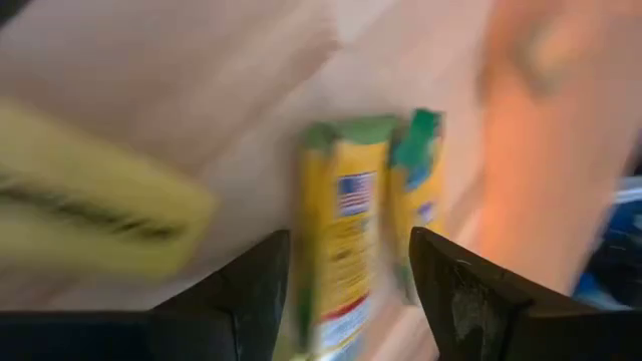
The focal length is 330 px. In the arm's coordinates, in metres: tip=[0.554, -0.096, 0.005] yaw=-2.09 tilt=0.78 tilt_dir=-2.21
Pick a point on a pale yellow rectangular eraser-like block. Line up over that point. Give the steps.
Pale yellow rectangular eraser-like block: pixel (103, 212)
Going straight down, the gripper lands at: (353, 240)
Error right in the picture ≈ -0.064 m
Error up in the picture ≈ 0.033 m
Picture right, in the arm's axes = (cos(yaw), sin(yaw)) = (cos(-2.09), sin(-2.09)) = (-0.496, -0.868)
Picture up, in the arm's axes = (-sin(yaw), cos(yaw)) = (0.868, -0.496)
Move = error right * picture right + error up * picture up = -0.064 * (-0.496, -0.868) + 0.033 * (0.868, -0.496) = (0.060, 0.039) m
Goal = tip + move = (0.554, -0.096) + (0.060, 0.039) = (0.614, -0.057) m
Length of the move = sqrt(0.060^2 + 0.039^2) = 0.072 m
Lined up already (within 0.02 m)? 0.072 >= 0.02, so no
